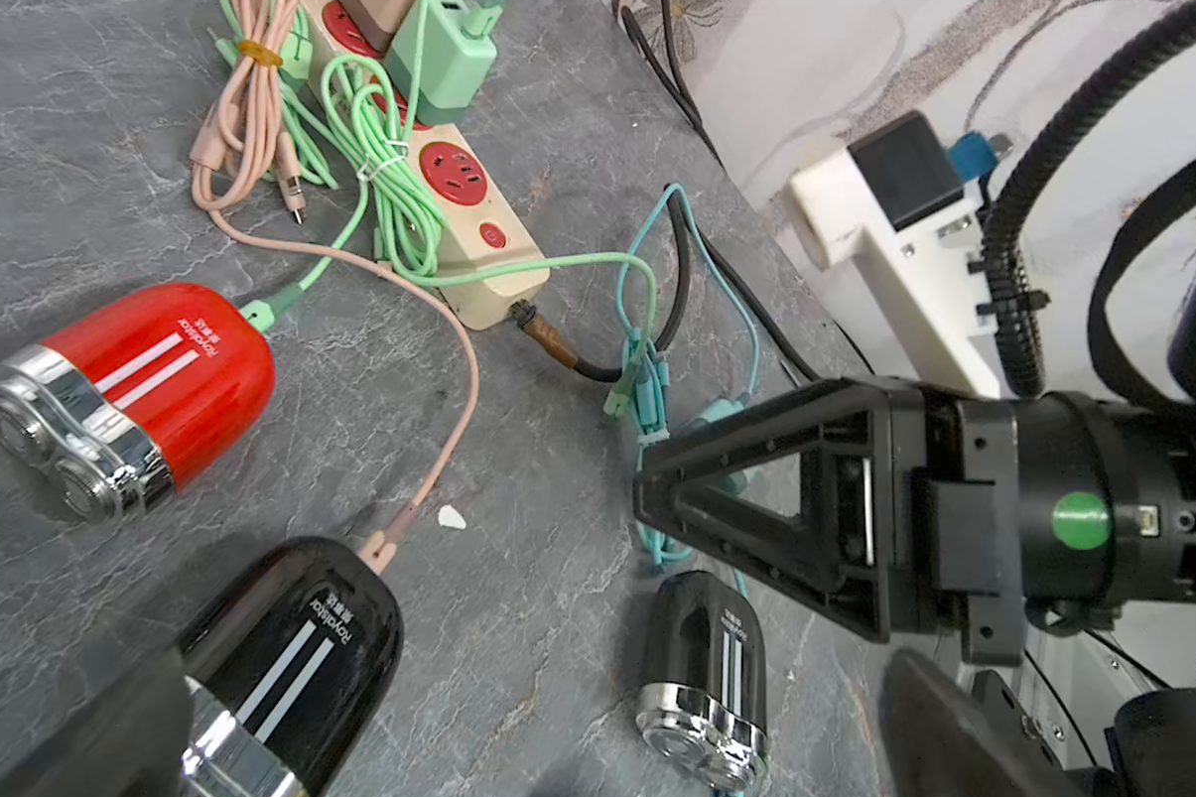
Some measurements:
the power strip at 484,237 vs the black electric shaver at 703,668, which is further away
Reply in plain English.

That's the power strip.

I need the width of the black electric shaver at 703,668. Answer in cm. Reply in plain English.

Just about 5.1 centimetres.

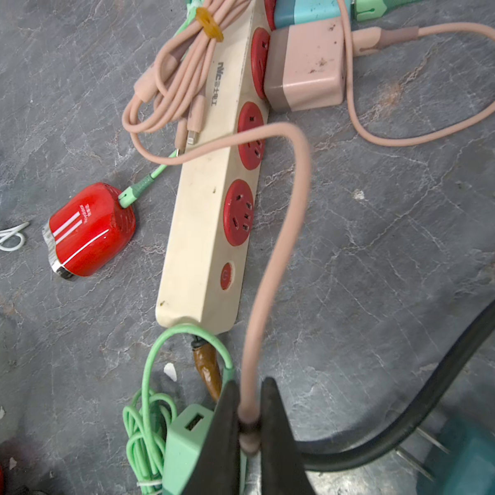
the beige power strip vs the red shaver at 90,229, which is further away
Reply in plain English.

That's the red shaver.

I need the width of the red shaver at 90,229. Answer in cm. Reply in plain English.

Just about 6.7 centimetres.

